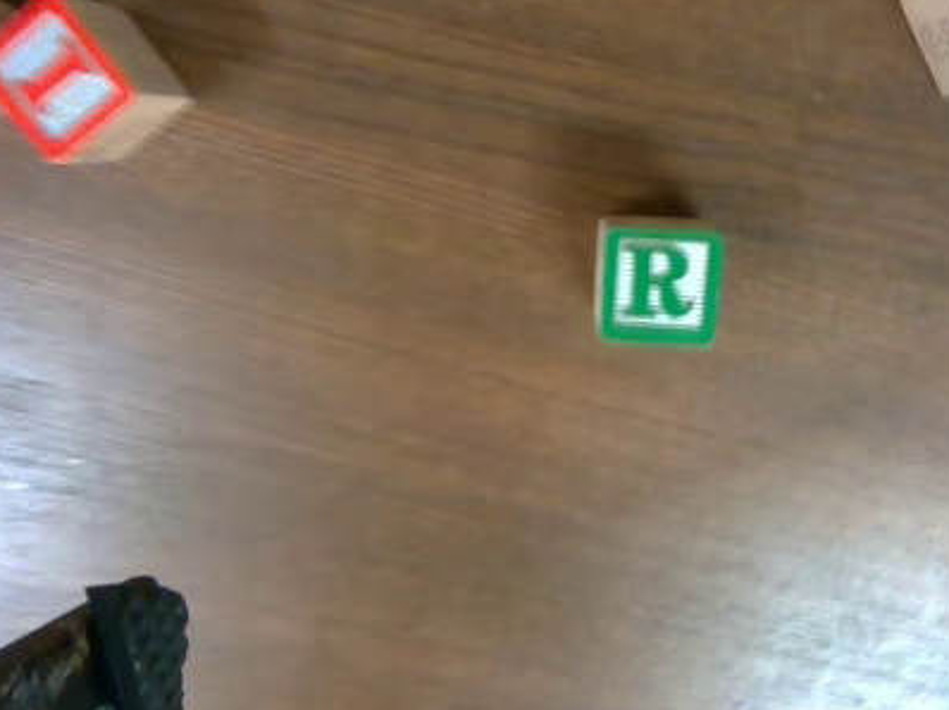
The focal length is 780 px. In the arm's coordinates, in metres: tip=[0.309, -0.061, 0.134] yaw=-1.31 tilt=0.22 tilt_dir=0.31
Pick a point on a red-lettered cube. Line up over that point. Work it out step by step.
Red-lettered cube: at (72, 70)
Spot straight below the gripper: (566, 346)
Gap right in the picture: about -0.121 m
Gap up in the picture: about 0.076 m
Picture right, in the arm's axes = (cos(yaw), sin(yaw)) = (cos(-1.31), sin(-1.31)) = (0.258, -0.966)
Picture up, in the arm's axes = (-sin(yaw), cos(yaw)) = (0.966, 0.258)
Move = gap right * picture right + gap up * picture up = -0.121 * (0.258, -0.966) + 0.076 * (0.966, 0.258) = (0.042, 0.136) m
New position = tip + move = (0.309, -0.061) + (0.042, 0.136) = (0.351, 0.075) m
Distance to move = sqrt(0.042^2 + 0.136^2) = 0.142 m
Lined up already (within 0.02 m)? 0.142 >= 0.02, so no
